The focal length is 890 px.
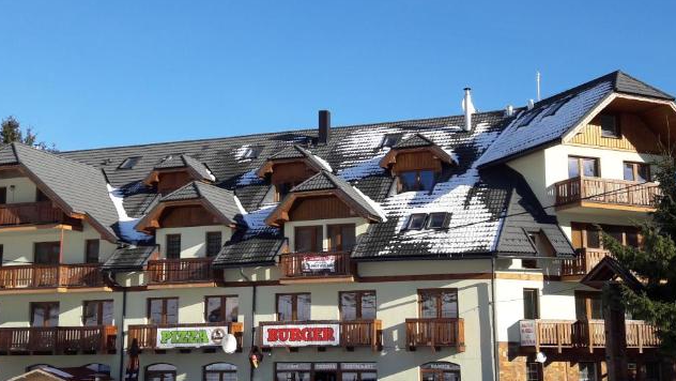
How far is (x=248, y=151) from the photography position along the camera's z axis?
149ft

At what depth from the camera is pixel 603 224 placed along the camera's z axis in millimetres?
35180

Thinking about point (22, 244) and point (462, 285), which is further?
point (22, 244)

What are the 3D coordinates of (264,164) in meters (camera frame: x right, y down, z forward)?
(-3.39, -1.21, 41.42)

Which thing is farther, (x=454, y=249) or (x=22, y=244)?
(x=22, y=244)

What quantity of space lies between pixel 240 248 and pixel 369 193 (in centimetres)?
594

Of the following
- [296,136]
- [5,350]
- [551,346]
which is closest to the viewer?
[551,346]

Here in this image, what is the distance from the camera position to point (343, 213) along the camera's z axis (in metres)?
36.0

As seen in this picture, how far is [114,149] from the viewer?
162 feet

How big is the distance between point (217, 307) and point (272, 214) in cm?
470

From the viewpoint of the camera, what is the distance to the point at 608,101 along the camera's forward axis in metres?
34.7

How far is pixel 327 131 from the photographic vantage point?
44.7m

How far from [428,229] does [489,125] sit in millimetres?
9262

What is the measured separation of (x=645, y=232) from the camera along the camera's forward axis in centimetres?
2297

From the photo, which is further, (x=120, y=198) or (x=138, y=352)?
(x=120, y=198)

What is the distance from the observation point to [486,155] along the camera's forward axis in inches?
1506

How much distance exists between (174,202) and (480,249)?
43.6ft

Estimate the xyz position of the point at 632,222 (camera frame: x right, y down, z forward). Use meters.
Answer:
(11.74, 1.26, 35.45)

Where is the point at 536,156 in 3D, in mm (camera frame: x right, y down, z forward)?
(7930, -1345, 35641)

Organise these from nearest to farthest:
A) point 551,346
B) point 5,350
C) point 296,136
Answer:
1. point 551,346
2. point 5,350
3. point 296,136

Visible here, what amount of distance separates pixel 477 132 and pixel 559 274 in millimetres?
9827

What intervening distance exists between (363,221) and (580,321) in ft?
30.4

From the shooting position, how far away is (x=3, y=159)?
4055 centimetres
